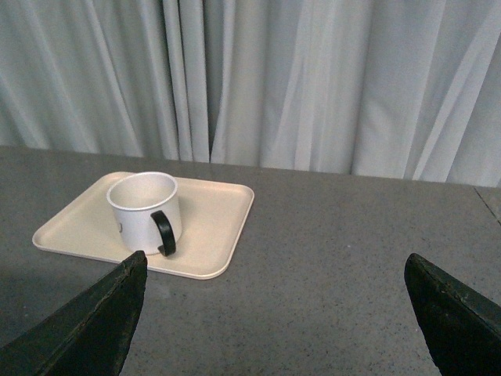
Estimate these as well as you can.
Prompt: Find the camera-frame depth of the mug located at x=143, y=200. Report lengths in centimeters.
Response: 45.9 centimeters

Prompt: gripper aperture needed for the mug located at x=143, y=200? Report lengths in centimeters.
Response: 8.4 centimeters

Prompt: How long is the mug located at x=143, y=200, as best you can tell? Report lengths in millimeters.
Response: 118 millimeters

